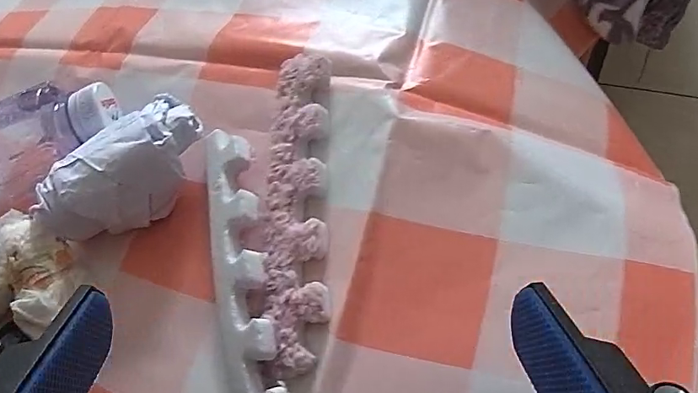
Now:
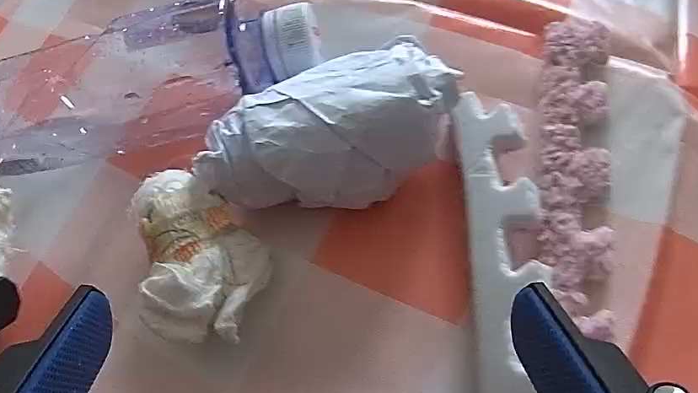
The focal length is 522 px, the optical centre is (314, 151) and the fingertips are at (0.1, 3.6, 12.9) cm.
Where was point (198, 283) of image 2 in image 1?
[54, 304]
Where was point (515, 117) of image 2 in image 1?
[243, 144]
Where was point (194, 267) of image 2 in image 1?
[50, 293]
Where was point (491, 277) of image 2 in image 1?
[222, 265]
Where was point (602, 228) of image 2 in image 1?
[310, 219]
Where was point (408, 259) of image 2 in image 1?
[180, 259]
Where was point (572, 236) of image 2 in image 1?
[286, 228]
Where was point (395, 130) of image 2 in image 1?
[142, 166]
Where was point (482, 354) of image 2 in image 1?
[221, 321]
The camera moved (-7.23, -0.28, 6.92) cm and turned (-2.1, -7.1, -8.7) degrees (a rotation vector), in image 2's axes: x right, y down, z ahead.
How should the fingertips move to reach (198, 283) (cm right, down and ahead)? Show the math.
Same point in image 1: (54, 304)
Lens distortion: too large to triangulate
Depth ≈ 15.6 cm
Right of the camera ≈ -3.6 cm
Down from the camera ≈ 4.1 cm
Offset = (right, down, depth) − fingertips = (-3.6, 4.1, 15.6) − (0.1, 3.6, 12.9) = (-3.7, 0.5, 2.7) cm
Between the fingers? no
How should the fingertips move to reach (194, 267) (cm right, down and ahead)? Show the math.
Same point in image 1: (50, 293)
Lens distortion: too large to triangulate
Depth ≈ 15.7 cm
Right of the camera ≈ -3.8 cm
Down from the camera ≈ 3.6 cm
Offset = (right, down, depth) − fingertips = (-3.8, 3.6, 15.7) − (0.1, 3.6, 12.9) = (-3.9, 0.0, 2.8) cm
Between the fingers? no
